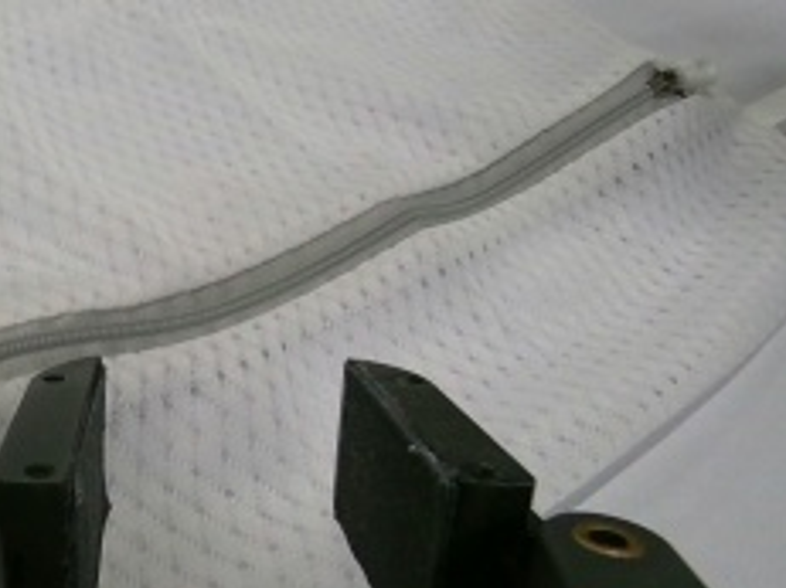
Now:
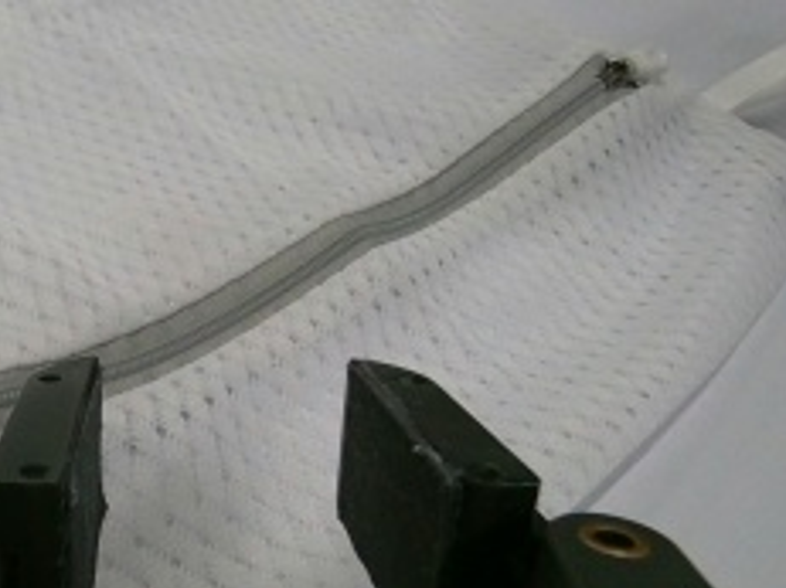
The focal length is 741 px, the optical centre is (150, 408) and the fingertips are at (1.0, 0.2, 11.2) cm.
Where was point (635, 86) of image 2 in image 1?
[682, 96]
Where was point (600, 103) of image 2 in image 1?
[647, 110]
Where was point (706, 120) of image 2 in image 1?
[749, 132]
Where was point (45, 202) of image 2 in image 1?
[118, 167]
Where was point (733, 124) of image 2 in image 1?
[775, 137]
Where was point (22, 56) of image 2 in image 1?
[97, 32]
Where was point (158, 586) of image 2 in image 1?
[184, 530]
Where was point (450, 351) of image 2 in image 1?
[490, 329]
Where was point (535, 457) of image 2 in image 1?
[565, 427]
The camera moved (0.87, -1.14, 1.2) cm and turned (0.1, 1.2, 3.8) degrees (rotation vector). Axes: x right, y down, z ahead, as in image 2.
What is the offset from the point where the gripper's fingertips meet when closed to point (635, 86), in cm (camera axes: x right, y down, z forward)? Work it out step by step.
Match in image 1: (682, 96)
Lens distortion: small, but the parallax is too slight for a reliable depth
Depth by eye ≈ 21.0 cm
Right of the camera ≈ 13.9 cm
Down from the camera ≈ -9.2 cm
From the fingertips = (right, down, depth) − fingertips = (13.9, -9.2, 21.0) − (1.0, 0.2, 11.2) = (12.9, -9.4, 9.8) cm
Between the fingers? no
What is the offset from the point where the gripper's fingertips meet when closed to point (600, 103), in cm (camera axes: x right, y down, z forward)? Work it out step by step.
Match in image 1: (647, 110)
Lens distortion: small, but the parallax is too slight for a reliable depth
Depth by eye ≈ 20.6 cm
Right of the camera ≈ 12.7 cm
Down from the camera ≈ -8.6 cm
From the fingertips = (right, down, depth) − fingertips = (12.7, -8.6, 20.6) − (1.0, 0.2, 11.2) = (11.7, -8.8, 9.4) cm
Between the fingers? no
